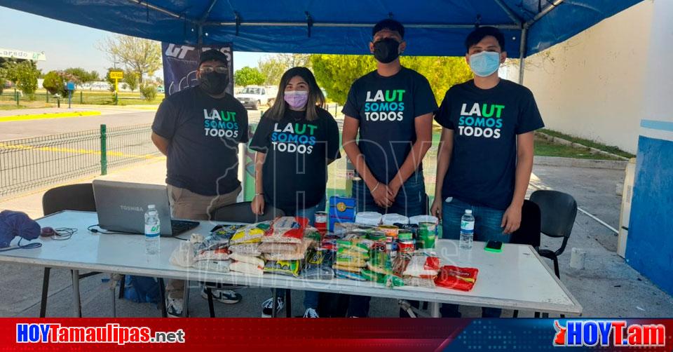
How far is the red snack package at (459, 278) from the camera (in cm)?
214.6
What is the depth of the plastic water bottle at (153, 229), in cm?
253.3
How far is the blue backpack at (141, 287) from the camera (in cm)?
355.5
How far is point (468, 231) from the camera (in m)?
2.61
